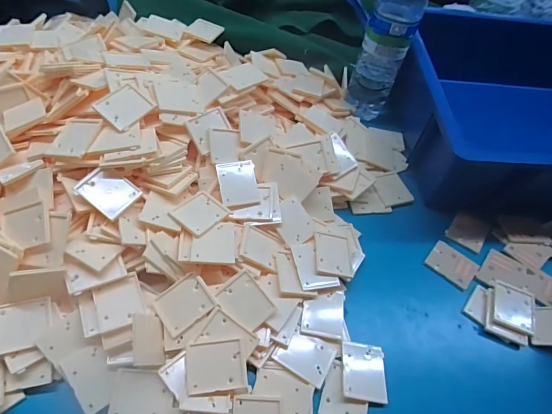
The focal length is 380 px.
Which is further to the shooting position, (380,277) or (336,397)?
(380,277)

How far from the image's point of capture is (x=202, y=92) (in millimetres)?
433

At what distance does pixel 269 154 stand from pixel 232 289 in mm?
163

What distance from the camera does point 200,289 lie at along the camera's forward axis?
349mm

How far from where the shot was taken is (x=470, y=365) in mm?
378

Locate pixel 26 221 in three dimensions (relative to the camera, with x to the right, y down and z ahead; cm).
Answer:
(-22.9, 1.4, 33.5)

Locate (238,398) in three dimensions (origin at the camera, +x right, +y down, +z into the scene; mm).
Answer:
(-33, 164, 317)

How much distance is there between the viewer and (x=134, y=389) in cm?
31.2

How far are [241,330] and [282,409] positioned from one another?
74mm

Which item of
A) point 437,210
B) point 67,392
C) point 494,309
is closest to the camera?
point 67,392

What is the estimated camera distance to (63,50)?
1.516ft

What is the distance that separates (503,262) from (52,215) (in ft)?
1.56

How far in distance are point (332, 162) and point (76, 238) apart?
288 mm

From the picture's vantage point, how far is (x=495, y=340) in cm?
38.8

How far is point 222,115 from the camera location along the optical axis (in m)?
0.43

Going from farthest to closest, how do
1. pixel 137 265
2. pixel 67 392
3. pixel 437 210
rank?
pixel 437 210 → pixel 137 265 → pixel 67 392

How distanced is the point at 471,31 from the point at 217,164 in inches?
31.96

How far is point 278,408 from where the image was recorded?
31.5cm

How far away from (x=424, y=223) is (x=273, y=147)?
0.689 feet

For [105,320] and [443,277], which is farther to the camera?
[443,277]

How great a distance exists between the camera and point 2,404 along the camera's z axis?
0.964 feet

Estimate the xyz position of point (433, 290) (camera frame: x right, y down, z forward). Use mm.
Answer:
(170, 91, 413)
